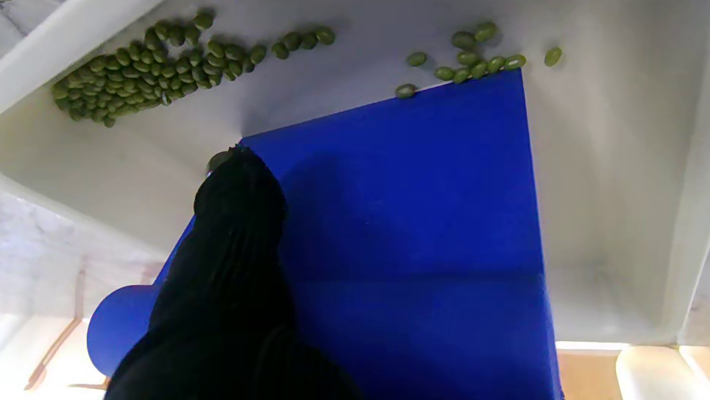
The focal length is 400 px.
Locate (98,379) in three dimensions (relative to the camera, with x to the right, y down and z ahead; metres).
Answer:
(-0.434, 0.302, 0.646)

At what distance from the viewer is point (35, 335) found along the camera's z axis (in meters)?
0.733

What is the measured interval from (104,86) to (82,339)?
0.750m

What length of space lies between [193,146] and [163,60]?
52 millimetres

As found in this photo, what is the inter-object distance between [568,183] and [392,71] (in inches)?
4.08

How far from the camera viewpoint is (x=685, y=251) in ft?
0.509

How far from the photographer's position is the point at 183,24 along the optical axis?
12.7cm

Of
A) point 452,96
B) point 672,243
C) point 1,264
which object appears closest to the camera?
point 452,96

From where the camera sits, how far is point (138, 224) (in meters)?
0.180

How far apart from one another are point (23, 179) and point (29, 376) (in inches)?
30.46

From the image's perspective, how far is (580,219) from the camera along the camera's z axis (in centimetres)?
21.4

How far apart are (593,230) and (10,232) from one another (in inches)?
17.54

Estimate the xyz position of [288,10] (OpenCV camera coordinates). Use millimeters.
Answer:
(-20, -57, 121)

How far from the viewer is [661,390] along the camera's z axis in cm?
40.1

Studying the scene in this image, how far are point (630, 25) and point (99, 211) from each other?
0.199m

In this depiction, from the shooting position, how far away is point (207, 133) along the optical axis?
0.174 metres

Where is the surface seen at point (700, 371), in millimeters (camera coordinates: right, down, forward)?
(334, 166, 406)

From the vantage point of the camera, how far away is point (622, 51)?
121 millimetres

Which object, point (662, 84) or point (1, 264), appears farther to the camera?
point (1, 264)

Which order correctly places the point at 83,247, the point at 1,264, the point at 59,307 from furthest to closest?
the point at 59,307, the point at 1,264, the point at 83,247

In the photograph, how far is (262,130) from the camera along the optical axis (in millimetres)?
169

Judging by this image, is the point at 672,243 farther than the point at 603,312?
No
